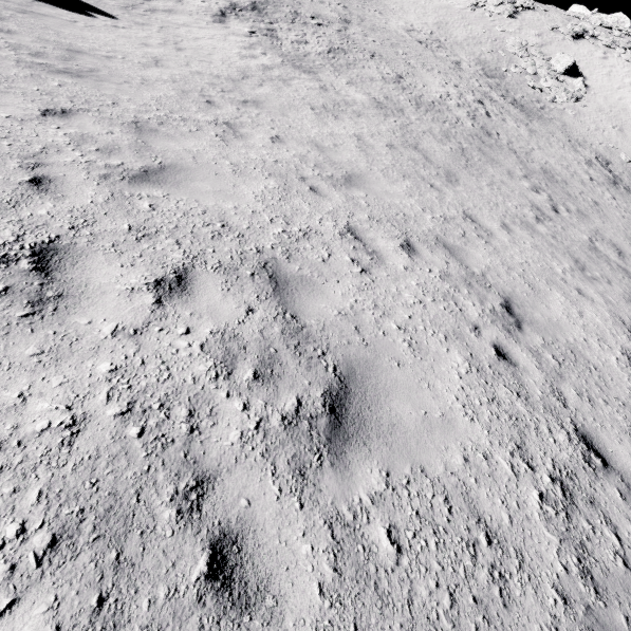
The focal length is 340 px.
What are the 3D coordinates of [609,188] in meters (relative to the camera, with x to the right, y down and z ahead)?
(14.99, -6.46, 17.68)

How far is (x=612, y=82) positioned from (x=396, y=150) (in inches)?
1467

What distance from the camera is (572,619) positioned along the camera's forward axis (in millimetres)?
2340

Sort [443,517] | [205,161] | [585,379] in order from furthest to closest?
1. [205,161]
2. [585,379]
3. [443,517]

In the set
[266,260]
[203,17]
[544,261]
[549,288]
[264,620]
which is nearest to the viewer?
[264,620]

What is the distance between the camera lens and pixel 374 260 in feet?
17.0

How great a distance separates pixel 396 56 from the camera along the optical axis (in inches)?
803

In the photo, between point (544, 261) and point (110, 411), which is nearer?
point (110, 411)

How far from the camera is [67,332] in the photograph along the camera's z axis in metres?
2.46

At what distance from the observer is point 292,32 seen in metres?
17.1

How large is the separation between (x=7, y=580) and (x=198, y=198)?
14.0 feet

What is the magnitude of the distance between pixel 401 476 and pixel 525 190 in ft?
40.3

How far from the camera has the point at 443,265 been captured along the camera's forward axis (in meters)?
5.91

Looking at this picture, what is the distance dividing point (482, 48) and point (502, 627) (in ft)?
140

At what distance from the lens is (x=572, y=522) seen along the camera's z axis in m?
2.98

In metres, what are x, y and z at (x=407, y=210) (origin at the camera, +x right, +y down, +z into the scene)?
(1.95, -2.22, 7.29)

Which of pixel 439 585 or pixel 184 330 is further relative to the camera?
pixel 184 330

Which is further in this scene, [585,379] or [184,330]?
[585,379]

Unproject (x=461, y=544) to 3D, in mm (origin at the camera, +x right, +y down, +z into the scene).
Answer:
(1048, 1654, 2425)

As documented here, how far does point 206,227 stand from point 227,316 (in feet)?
5.16

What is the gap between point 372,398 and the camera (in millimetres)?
3143

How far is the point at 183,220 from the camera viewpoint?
4.13 m

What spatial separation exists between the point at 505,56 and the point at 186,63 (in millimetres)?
34676
